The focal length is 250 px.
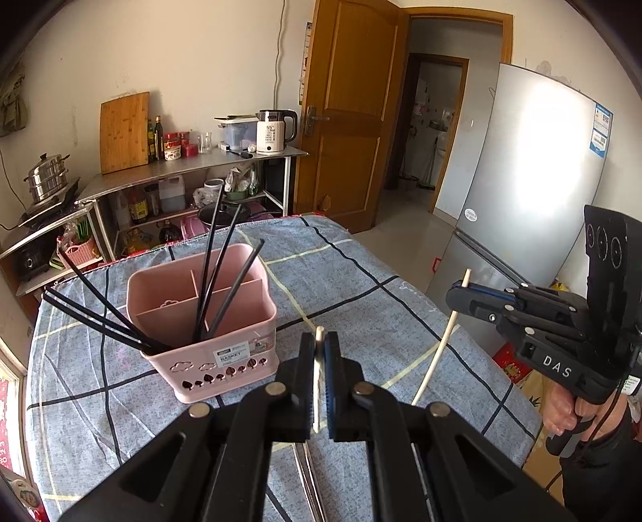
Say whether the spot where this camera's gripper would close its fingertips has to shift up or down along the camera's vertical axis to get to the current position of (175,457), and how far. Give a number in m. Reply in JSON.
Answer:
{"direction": "down", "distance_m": 0.018}

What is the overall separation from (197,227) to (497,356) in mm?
1663

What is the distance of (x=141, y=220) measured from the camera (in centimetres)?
115.0

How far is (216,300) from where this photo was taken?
0.243m

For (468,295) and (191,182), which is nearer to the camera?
(468,295)

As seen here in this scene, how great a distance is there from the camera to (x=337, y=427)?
0.217 ft

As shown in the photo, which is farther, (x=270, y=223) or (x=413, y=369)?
(x=270, y=223)

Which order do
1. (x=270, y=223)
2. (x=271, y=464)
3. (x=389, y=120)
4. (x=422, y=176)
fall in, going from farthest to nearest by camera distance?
(x=422, y=176) → (x=389, y=120) → (x=270, y=223) → (x=271, y=464)

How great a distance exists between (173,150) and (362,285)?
4.183ft

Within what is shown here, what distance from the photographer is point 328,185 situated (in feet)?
5.174

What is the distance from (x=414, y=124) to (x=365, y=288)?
137.72 inches

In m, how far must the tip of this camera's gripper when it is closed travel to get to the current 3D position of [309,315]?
0.256

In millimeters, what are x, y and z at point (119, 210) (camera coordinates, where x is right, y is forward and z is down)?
(-1109, 1019, -367)

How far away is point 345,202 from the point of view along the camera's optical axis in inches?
69.43

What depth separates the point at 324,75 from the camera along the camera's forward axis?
3.436 ft

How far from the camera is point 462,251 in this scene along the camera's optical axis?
3.001 feet

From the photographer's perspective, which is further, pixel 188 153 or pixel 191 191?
pixel 191 191

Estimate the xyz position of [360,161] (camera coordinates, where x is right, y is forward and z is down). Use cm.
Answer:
(30.5, 159.5, -81.1)

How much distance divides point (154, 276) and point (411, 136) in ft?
12.138

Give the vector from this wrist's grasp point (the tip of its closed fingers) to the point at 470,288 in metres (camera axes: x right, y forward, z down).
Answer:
(0.113, 0.027, -0.026)

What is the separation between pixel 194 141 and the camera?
119.6 cm

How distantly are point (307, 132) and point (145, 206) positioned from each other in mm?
1033

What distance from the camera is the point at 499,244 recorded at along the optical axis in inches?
29.78

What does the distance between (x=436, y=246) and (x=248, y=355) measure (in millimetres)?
2217

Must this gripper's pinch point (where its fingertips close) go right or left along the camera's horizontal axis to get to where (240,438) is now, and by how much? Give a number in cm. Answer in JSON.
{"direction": "left", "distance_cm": 2.1}

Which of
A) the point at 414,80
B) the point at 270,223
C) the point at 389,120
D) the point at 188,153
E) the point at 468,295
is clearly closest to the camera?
the point at 468,295

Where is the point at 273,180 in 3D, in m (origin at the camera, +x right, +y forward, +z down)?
(-0.284, 1.483, -0.612)
